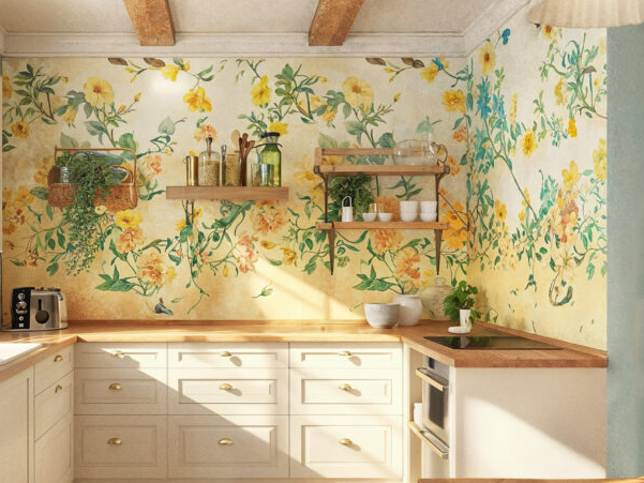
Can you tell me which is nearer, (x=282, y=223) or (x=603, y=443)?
(x=603, y=443)

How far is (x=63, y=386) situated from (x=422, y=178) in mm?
2388

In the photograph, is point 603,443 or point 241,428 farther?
point 241,428

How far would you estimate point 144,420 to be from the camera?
3521mm

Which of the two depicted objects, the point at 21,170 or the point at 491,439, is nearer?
the point at 491,439

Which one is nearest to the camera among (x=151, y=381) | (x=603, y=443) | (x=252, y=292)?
(x=603, y=443)

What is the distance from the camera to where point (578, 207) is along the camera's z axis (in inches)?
123

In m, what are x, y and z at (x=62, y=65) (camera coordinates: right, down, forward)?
(-1.54, -1.05, 4.02)

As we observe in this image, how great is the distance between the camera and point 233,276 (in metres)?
4.15

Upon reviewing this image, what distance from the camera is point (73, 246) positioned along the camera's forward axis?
4005 mm

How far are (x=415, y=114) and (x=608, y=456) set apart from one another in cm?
221

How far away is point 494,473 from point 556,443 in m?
0.28

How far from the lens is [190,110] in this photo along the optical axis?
4133mm

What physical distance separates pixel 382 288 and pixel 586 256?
144 cm

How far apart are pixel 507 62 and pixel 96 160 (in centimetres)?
233

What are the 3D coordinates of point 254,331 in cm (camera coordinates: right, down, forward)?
(-36, 48, 370)

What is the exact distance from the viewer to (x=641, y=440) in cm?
282

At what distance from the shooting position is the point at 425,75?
4.32 meters

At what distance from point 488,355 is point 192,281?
1.86 m

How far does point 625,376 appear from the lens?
2.85m

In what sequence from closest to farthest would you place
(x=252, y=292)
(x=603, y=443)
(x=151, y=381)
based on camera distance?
(x=603, y=443), (x=151, y=381), (x=252, y=292)

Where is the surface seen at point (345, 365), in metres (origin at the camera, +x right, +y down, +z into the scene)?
(0.12, 0.65, 3.65)

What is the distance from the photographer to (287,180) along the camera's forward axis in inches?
166
